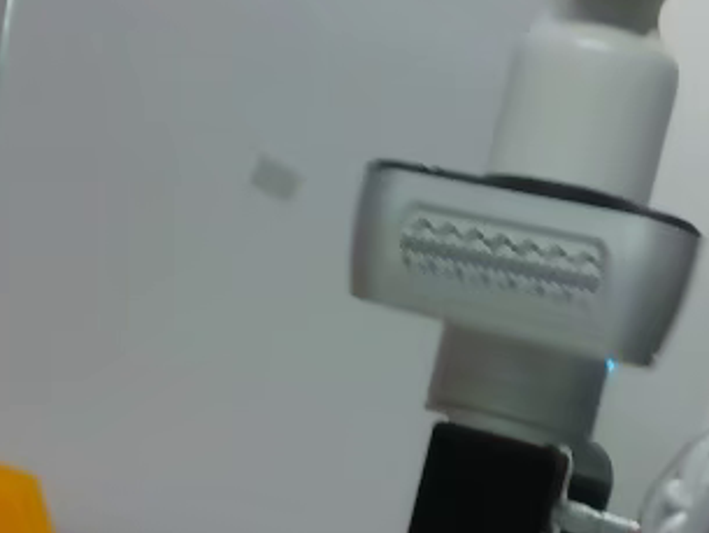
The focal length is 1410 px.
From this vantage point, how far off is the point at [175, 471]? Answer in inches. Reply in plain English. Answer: From where the picture was taken, the point at [175, 471] is about 35.2 in away.
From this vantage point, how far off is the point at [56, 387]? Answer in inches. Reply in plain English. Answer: From where the picture was taken, the point at [56, 387] is about 35.6 in away.
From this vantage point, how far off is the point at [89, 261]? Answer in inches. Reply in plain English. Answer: From where the picture was taken, the point at [89, 261] is about 35.4 in away.
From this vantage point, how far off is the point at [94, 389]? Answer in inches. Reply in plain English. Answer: From where the picture was taken, the point at [94, 389] is about 35.4 in away.
